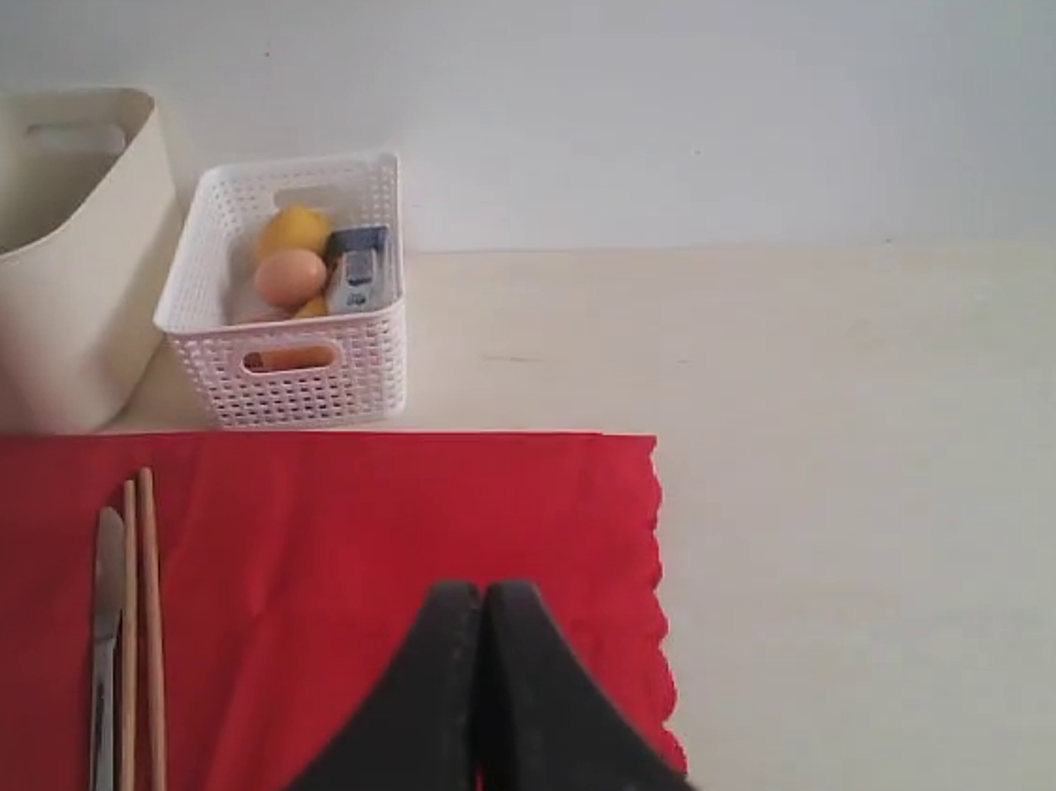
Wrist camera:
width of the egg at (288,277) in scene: 5.1cm
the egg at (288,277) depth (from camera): 64.5cm
